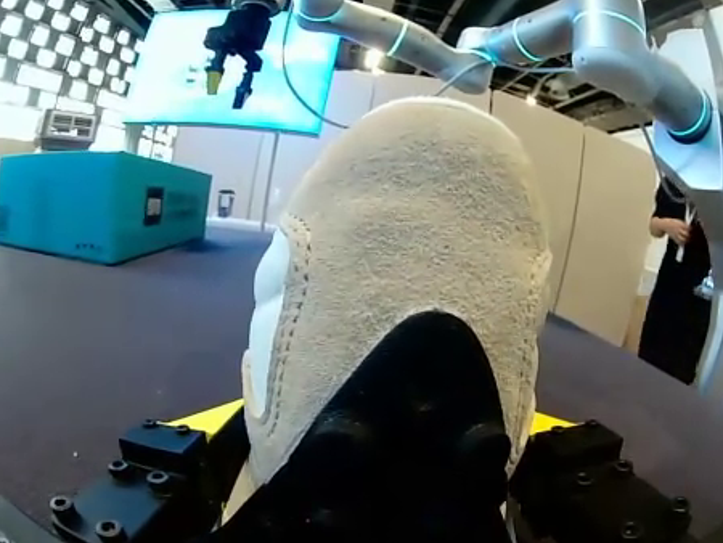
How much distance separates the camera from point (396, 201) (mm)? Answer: 73
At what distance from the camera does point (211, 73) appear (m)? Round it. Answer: 0.43
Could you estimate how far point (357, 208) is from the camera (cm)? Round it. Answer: 7
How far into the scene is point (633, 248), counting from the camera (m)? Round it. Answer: 2.10
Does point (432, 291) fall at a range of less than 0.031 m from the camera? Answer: no
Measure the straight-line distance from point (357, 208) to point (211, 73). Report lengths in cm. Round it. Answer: 52
